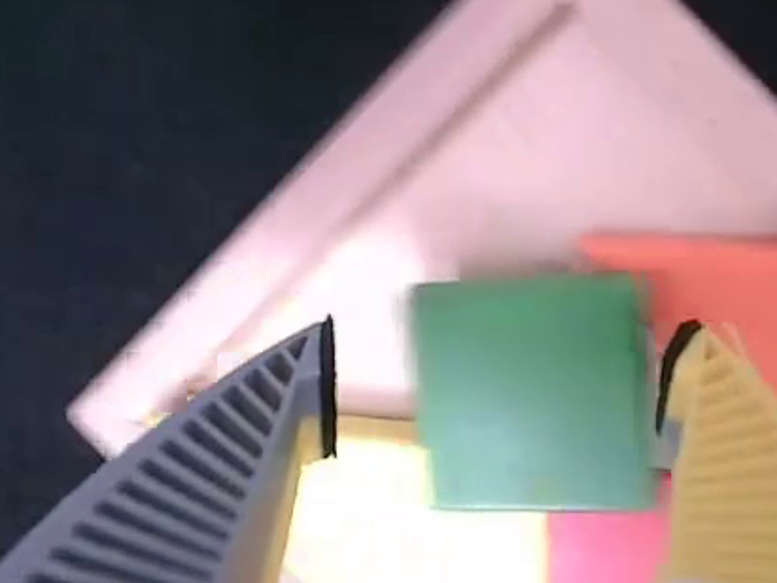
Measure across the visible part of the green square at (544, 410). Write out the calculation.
Physical size ~ 3.6 cm
Opposite edges: (535, 273), (551, 509)
Size in pixels = sqrt((551 - 535)**2 + (509 - 273)**2) = 237 px
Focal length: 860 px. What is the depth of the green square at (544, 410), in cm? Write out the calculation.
Depth = focal length * physical size / size in pixels = 860 * 3.6 / 237 = 13.1 cm
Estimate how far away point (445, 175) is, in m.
0.143
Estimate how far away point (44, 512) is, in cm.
17.0
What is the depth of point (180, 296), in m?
0.158
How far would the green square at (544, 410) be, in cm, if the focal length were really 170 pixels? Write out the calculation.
Depth = focal length * physical size / size in pixels = 170 * 3.6 / 237 = 2.6 cm
